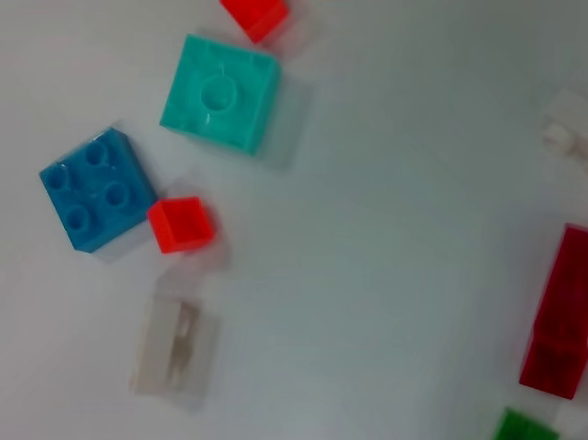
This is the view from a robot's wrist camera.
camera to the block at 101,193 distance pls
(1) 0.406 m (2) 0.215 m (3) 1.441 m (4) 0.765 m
(2) 0.215 m
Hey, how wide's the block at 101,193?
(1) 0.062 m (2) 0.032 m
(2) 0.032 m
